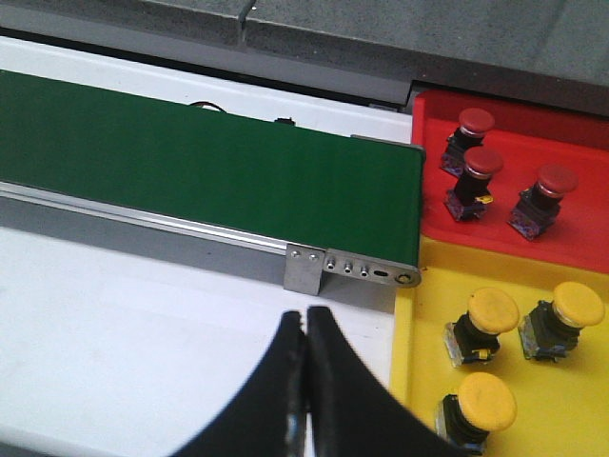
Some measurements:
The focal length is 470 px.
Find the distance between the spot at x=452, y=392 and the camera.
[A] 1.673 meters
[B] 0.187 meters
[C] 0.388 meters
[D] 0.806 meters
C
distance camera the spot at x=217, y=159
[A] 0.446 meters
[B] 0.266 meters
A
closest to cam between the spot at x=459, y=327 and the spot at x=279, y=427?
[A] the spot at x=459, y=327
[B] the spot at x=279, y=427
B
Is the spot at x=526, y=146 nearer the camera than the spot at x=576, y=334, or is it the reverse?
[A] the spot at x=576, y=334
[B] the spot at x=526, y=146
A
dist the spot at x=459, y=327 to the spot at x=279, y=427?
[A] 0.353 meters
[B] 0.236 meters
A
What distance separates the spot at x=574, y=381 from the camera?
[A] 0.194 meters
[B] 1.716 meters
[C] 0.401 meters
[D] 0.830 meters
C
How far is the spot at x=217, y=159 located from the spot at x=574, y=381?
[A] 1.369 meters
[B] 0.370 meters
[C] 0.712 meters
B
